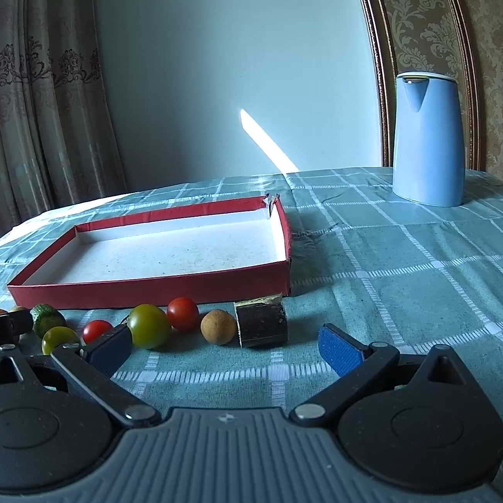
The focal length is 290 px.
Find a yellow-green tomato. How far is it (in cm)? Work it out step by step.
Location: (147, 322)
Endpoints: (142, 304), (155, 347)
Size in pixels = sqrt((155 - 142)^2 + (347 - 304)^2) = 45 px
Real size: about 3.4 cm
Distance from the camera = focal length * real size / size in pixels = 290 * 3.4 / 45 = 21.9 cm
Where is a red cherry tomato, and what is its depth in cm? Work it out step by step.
Location: (182, 311)
Endpoints: (178, 298), (189, 331)
Size in pixels = sqrt((189 - 178)^2 + (331 - 298)^2) = 35 px
Real size: about 2.7 cm
Distance from the camera = focal length * real size / size in pixels = 290 * 2.7 / 35 = 22.4 cm
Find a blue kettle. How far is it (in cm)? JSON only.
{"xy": [429, 149], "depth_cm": 36.1}
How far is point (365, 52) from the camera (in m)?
0.770
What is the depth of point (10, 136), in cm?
76.0
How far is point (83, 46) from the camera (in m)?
1.016
